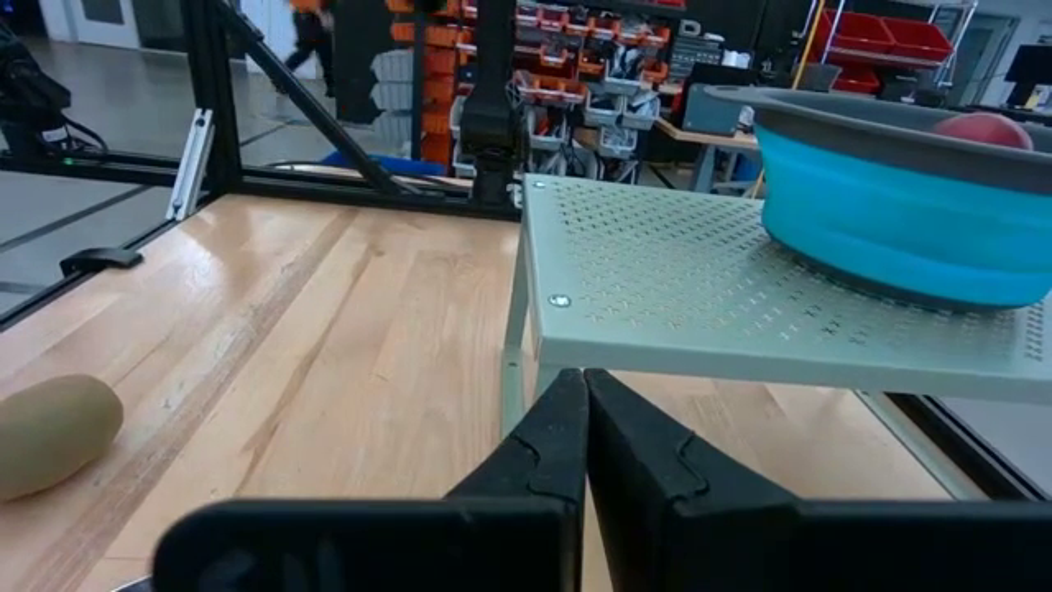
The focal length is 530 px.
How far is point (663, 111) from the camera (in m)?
2.490
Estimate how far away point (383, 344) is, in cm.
44.8
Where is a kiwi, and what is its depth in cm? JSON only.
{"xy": [59, 416], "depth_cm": 28.0}
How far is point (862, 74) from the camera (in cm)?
355.2
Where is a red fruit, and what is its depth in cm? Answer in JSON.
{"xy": [988, 129], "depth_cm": 22.4}
